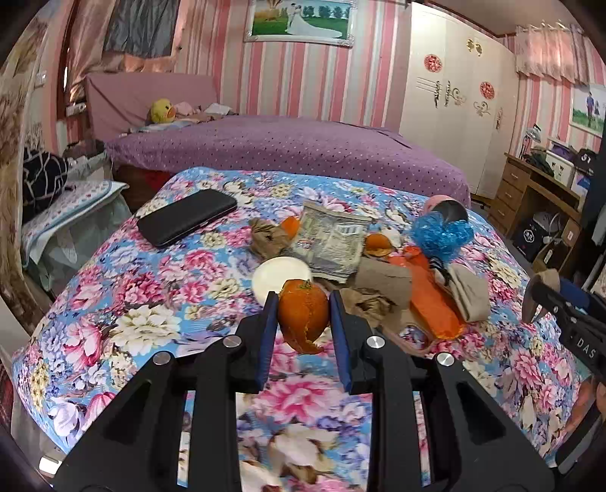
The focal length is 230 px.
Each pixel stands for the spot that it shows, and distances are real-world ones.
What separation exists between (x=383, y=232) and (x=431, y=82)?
2.424 meters

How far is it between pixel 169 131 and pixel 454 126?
2647 mm

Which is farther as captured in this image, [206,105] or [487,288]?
[206,105]

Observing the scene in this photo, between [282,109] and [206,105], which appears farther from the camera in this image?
[282,109]

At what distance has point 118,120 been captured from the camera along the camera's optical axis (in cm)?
108.5

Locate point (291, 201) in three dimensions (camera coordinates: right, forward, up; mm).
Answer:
(-19, 399, 68)

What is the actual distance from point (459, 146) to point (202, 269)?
2.789m

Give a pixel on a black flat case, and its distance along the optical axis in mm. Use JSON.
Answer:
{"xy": [188, 221], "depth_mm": 297}

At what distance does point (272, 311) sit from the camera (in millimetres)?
102

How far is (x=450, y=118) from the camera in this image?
1.880 m

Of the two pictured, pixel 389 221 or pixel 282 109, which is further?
pixel 282 109

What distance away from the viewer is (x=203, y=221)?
31.0 centimetres

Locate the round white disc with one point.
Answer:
(278, 278)

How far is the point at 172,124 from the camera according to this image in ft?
4.591

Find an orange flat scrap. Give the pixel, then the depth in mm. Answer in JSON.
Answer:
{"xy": [432, 299], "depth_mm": 225}

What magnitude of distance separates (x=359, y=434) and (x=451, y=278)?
19.6 centimetres

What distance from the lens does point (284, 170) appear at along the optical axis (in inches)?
39.75

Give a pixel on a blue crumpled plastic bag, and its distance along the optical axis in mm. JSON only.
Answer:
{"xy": [441, 235], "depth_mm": 278}

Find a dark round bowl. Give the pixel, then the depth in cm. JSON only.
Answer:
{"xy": [451, 212], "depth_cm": 31.8}

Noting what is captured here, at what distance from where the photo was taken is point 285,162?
98.5 cm

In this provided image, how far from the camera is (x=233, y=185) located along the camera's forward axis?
0.424m

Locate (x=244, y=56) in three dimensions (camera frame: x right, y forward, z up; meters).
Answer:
(-0.728, 2.199, 2.323)

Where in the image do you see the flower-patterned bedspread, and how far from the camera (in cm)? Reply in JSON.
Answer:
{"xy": [133, 322], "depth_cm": 16.4}
